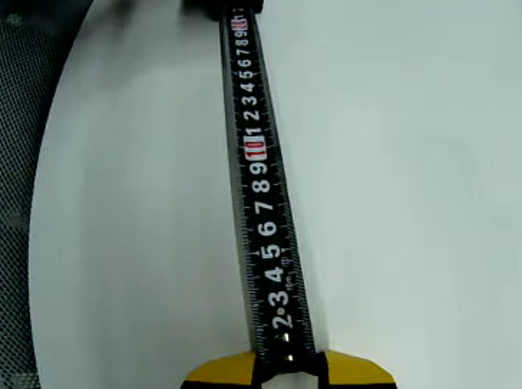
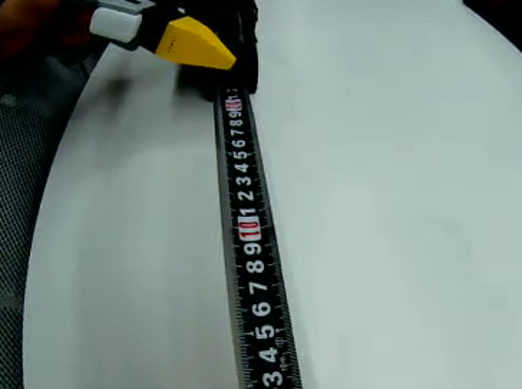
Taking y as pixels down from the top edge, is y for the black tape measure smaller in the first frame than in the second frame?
Yes
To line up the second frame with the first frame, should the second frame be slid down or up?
Up
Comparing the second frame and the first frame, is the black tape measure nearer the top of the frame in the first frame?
Yes
